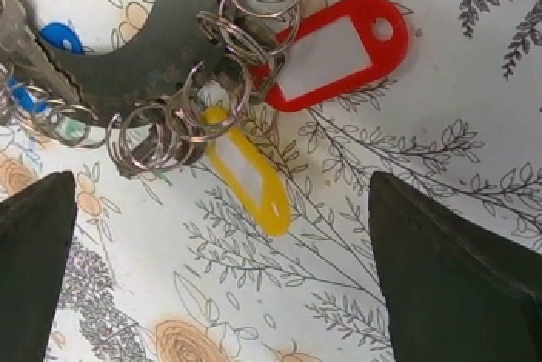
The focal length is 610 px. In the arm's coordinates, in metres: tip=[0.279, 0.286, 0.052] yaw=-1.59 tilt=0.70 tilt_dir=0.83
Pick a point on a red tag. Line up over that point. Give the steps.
Red tag: pixel (345, 50)
Where the gripper would land: (290, 126)
Error right in the image ~ 0.015 m
Error up in the image ~ 0.026 m
Image right, in the arm's axes = (cos(yaw), sin(yaw)) = (cos(-1.59), sin(-1.59)) = (-0.019, -1.000)
Image up, in the arm's axes = (-sin(yaw), cos(yaw)) = (1.000, -0.019)
Move = error right * image right + error up * image up = 0.015 * (-0.019, -1.000) + 0.026 * (1.000, -0.019) = (0.026, -0.015) m
Target = tip + move = (0.279, 0.286) + (0.026, -0.015) = (0.305, 0.271) m
Distance to move = sqrt(0.026**2 + (-0.015)**2) = 0.030 m
Already lined up (within 0.02 m)? 0.030 >= 0.02, so no
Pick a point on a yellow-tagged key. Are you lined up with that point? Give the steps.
Yellow-tagged key: pixel (240, 162)
Where the gripper would land: (290, 126)
Error right in the image ~ -0.011 m
Error up in the image ~ -0.011 m
Image right, in the arm's axes = (cos(yaw), sin(yaw)) = (cos(-1.59), sin(-1.59)) = (-0.019, -1.000)
Image up, in the arm's axes = (-sin(yaw), cos(yaw)) = (1.000, -0.019)
Move = error right * image right + error up * image up = -0.011 * (-0.019, -1.000) + (-0.011) * (1.000, -0.019) = (-0.011, 0.011) m
Target = tip + move = (0.279, 0.286) + (-0.011, 0.011) = (0.268, 0.297) m
Distance to move = sqrt((-0.011)**2 + 0.011**2) = 0.016 m
Lined up (within 0.02 m)? 0.016 < 0.02, so yes
